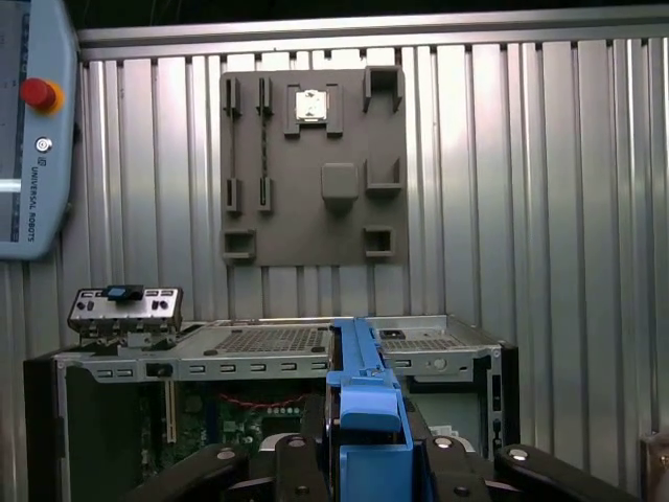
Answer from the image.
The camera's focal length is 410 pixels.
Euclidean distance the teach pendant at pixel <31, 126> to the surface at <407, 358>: 0.45 m
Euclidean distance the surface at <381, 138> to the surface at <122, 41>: 0.31 m
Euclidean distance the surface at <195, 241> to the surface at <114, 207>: 0.10 m
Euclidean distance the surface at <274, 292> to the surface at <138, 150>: 0.22 m
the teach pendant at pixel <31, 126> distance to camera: 0.43 m
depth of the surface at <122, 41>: 0.46 m
